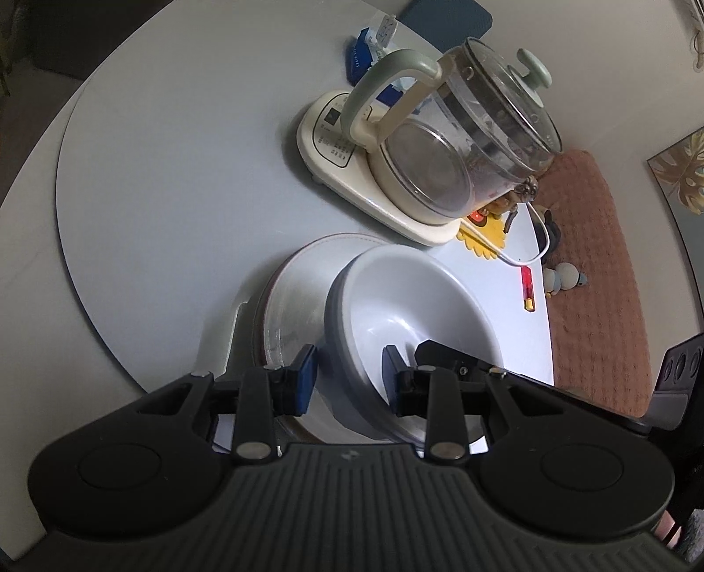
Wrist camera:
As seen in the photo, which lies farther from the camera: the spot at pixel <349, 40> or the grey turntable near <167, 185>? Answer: The spot at pixel <349, 40>.
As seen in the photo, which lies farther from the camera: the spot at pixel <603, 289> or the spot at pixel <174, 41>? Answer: The spot at pixel <603, 289>.
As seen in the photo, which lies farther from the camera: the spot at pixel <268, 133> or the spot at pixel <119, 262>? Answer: The spot at pixel <268, 133>.
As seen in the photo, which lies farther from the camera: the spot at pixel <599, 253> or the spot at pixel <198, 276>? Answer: The spot at pixel <599, 253>.
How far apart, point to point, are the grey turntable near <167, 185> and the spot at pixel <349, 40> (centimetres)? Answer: 50.7 cm.
